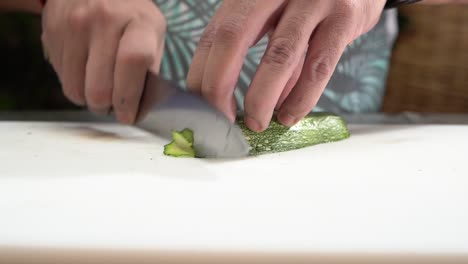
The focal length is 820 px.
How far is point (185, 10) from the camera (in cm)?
70.2
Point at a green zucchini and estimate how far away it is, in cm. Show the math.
Location: (274, 135)
Endpoints: (164, 147), (346, 127)
Apparent size = sqrt((346 - 164)^2 + (147 - 127)^2) = 183 px
Real size: about 11.0 cm
Distance from the camera = focal length * real size / apparent size = 820 * 11.0 / 183 = 49.3 cm
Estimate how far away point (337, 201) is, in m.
0.40
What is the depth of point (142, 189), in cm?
40.7
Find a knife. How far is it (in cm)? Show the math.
Location: (190, 116)
Endpoints: (143, 93), (248, 152)
Apparent size = sqrt((248 - 143)^2 + (152 - 93)^2) = 120 px
Real size: about 7.1 cm
Distance from the camera = focal length * real size / apparent size = 820 * 7.1 / 120 = 48.5 cm
